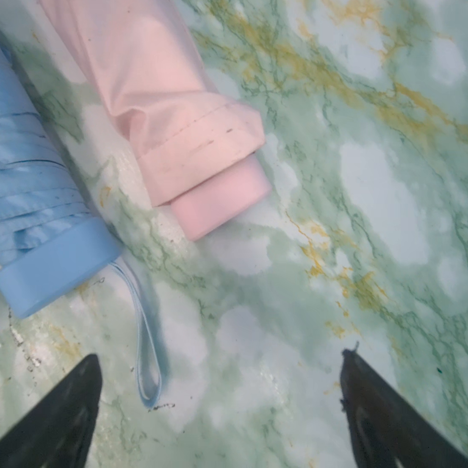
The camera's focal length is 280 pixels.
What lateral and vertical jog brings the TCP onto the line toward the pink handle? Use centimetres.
0.4 right, then 2.5 up
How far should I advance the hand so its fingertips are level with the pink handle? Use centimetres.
7.0
